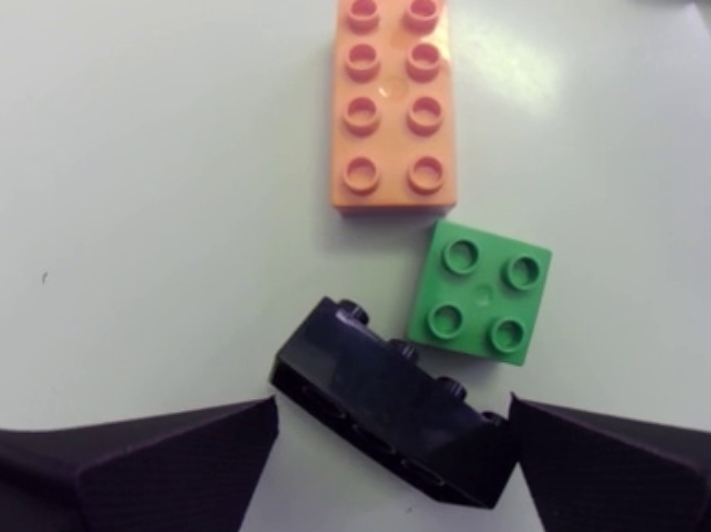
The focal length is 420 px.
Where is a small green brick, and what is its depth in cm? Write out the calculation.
Position in the image: (479, 291)
Endpoints: (464, 353), (494, 234)
Apparent span = sqrt((494 - 464)^2 + (353 - 234)^2) = 123 px
Real span ≈ 3.1 cm
Distance from the camera = focal length * real span / apparent span = 420 * 3.1 / 123 = 10.6 cm
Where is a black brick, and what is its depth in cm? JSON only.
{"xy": [372, 398], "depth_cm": 9.6}
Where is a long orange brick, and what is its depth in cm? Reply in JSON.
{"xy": [398, 102], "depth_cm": 9.9}
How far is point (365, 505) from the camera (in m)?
0.13
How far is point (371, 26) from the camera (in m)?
0.10
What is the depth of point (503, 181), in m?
0.12
